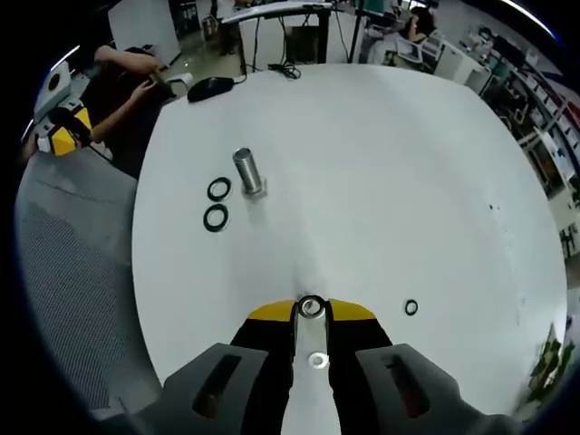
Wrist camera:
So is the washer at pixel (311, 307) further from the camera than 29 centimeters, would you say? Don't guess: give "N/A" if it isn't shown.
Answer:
No.
